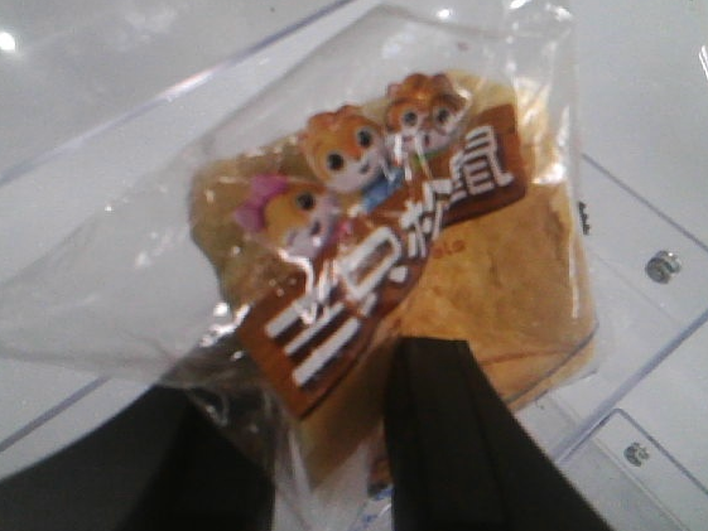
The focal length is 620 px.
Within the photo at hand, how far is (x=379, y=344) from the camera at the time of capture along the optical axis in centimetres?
10.7

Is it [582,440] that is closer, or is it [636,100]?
[582,440]

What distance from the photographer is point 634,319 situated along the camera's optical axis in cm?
28.8

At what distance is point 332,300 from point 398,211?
2.0 centimetres

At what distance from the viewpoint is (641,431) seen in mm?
261

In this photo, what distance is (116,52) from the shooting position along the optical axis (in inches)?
15.06

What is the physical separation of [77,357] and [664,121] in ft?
1.070

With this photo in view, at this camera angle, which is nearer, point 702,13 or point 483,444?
point 483,444

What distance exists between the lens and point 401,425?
3.89 inches

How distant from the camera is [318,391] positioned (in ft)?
0.331

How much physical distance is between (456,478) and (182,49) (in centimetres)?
36.7

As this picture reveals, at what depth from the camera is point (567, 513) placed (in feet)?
0.244

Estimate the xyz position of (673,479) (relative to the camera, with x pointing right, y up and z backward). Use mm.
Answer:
(125, -84, -252)

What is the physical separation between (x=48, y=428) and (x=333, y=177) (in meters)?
0.218

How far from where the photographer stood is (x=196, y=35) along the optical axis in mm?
390

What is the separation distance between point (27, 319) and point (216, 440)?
22.2 cm

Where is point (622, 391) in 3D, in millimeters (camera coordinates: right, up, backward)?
(114, -53, -270)

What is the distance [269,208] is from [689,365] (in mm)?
244

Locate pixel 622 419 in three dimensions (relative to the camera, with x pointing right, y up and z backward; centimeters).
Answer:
(11.1, -6.3, -26.4)

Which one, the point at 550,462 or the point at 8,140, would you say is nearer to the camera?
the point at 550,462

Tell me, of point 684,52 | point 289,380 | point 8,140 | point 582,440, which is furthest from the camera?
point 684,52

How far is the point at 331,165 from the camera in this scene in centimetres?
10.4

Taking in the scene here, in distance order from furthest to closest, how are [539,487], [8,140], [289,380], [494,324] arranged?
1. [8,140]
2. [494,324]
3. [289,380]
4. [539,487]
